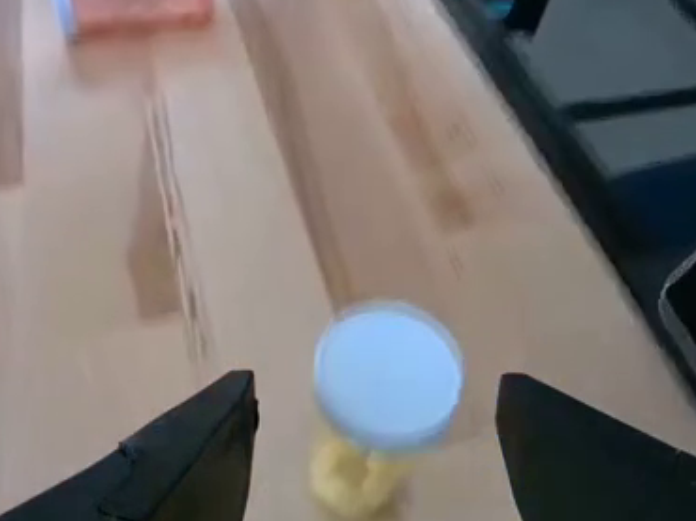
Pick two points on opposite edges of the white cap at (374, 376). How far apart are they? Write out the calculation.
Real span ≈ 2.5 cm
Opposite edges: (315, 376), (461, 376)
Apparent span = 461 − 315 = 146 px
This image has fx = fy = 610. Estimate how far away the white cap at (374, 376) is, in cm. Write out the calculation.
Depth = focal length × real span / apparent span = 610 × 2.5 / 146 = 10.4 cm
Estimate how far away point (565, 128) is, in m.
0.238
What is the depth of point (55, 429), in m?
0.158
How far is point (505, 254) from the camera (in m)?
0.201
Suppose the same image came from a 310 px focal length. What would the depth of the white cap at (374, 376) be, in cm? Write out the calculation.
Depth = focal length × real span / apparent span = 310 × 2.5 / 146 = 5.3 cm
